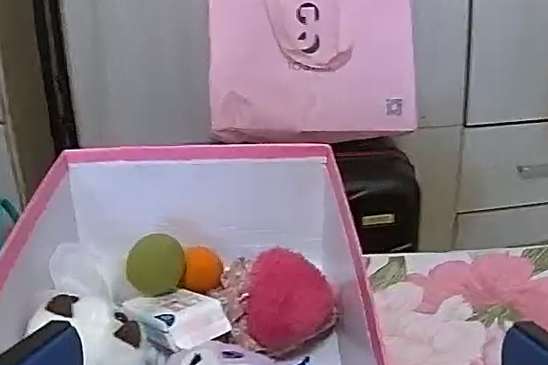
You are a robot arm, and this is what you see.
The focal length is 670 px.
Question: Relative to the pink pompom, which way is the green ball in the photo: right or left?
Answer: Left

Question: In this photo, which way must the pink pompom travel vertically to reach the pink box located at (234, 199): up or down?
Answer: Up

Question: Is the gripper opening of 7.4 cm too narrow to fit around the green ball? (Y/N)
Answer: N

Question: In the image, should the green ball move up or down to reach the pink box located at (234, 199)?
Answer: Up

